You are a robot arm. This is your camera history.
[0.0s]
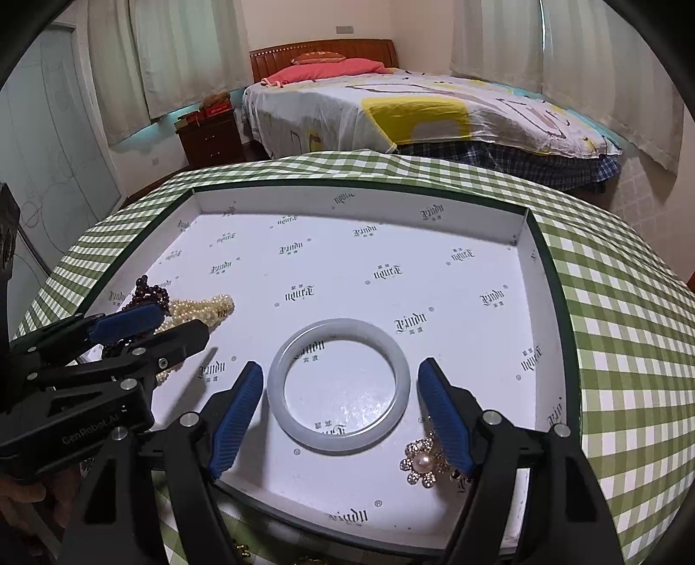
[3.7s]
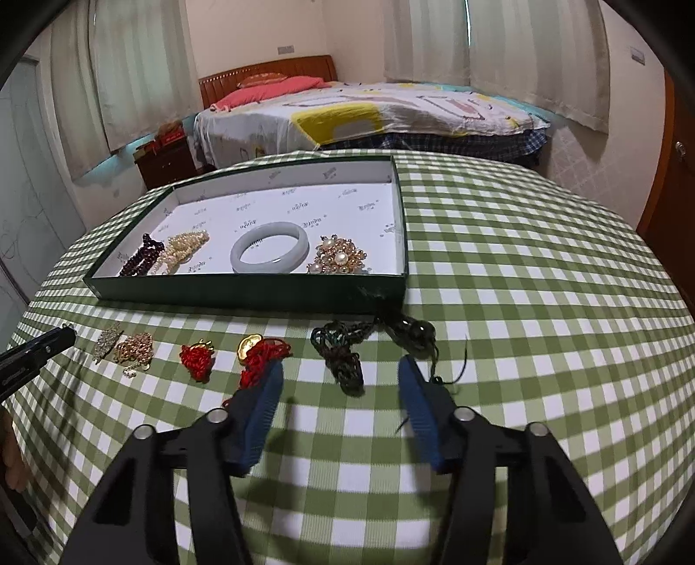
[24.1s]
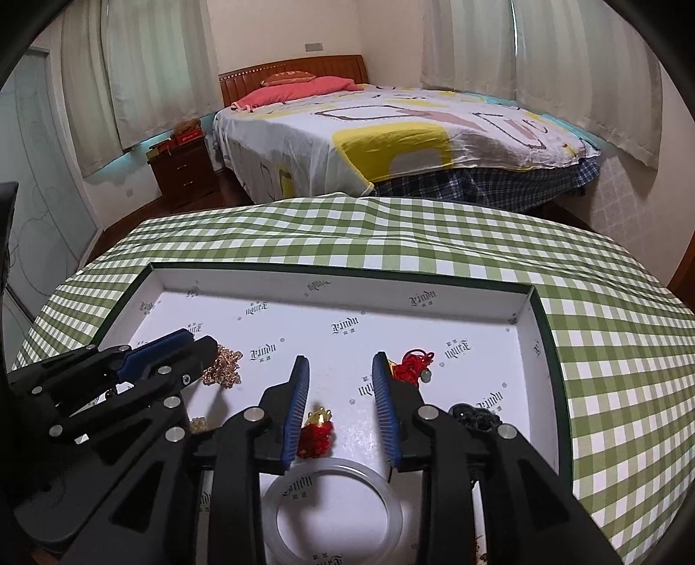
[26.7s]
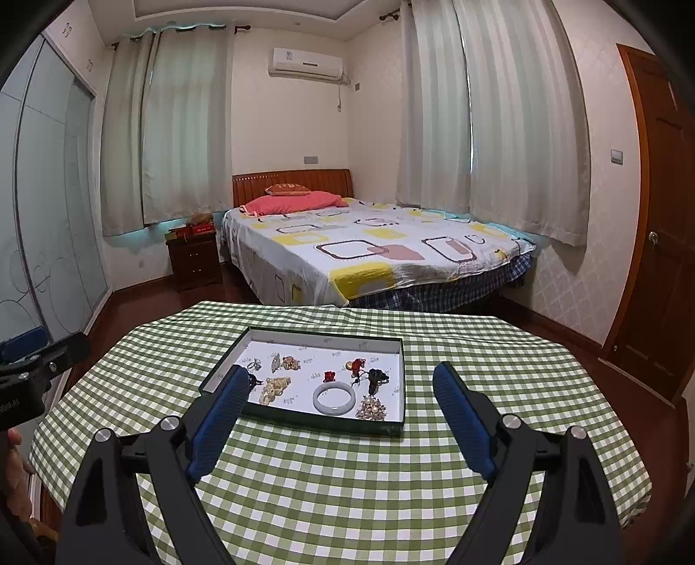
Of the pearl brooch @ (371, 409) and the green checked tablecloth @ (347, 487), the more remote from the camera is the pearl brooch.
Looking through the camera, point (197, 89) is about 166.7 centimeters away.
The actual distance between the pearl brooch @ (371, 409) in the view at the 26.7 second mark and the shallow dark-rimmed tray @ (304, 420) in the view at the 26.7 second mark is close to 10.2 centimeters.
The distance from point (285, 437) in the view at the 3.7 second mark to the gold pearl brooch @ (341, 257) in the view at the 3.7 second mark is 12.2 centimeters.
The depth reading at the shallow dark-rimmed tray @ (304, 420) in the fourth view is 35.6 centimeters.
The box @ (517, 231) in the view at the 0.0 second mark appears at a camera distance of 17.0 centimeters.
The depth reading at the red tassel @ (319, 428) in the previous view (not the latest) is 12.2 centimeters.
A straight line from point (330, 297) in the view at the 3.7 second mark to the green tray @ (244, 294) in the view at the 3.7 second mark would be 5.8 centimeters long.
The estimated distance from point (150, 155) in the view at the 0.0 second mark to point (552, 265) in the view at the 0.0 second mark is 267.3 centimeters.
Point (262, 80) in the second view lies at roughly 155.6 centimeters from the camera.
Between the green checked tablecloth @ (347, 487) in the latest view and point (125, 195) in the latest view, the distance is 268.4 centimeters.
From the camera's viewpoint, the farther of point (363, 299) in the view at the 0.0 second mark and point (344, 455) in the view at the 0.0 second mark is point (363, 299) in the view at the 0.0 second mark.
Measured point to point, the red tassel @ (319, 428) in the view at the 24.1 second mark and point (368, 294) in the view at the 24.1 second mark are 9.5 centimeters apart.
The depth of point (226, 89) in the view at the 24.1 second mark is 151.6 centimeters.
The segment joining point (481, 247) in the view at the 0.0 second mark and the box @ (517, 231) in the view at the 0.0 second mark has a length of 3.6 centimeters.
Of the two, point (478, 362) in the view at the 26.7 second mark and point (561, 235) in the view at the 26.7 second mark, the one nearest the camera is point (478, 362) in the view at the 26.7 second mark.
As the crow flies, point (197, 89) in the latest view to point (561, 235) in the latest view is 314.9 centimeters.
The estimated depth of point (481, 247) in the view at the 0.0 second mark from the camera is 18.1 centimeters.
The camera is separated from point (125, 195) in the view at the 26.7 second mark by 169.1 centimeters.
